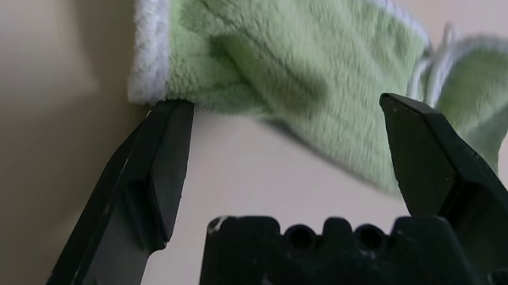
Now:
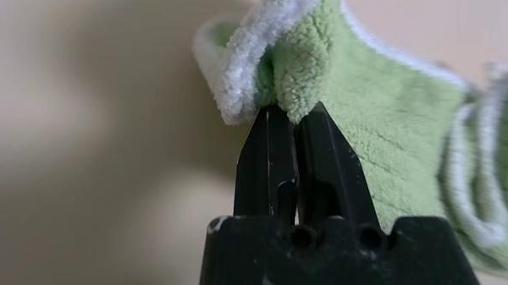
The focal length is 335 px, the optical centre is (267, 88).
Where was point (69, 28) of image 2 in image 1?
out of view
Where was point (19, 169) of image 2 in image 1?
out of view
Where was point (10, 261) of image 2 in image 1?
out of view
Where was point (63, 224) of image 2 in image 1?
out of view
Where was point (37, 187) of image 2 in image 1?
out of view
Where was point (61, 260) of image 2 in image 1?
out of view
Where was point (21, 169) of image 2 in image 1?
out of view
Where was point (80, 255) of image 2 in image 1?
out of view
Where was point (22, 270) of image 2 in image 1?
out of view
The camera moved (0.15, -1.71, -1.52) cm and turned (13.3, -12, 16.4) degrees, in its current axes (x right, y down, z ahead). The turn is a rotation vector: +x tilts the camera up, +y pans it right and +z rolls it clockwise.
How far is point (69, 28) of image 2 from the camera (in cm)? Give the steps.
Same point in image 1: out of view, so can't triangulate
Depth ~ 13.4 cm
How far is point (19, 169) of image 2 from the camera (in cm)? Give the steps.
Same point in image 1: out of view, so can't triangulate
Depth ~ 10.8 cm
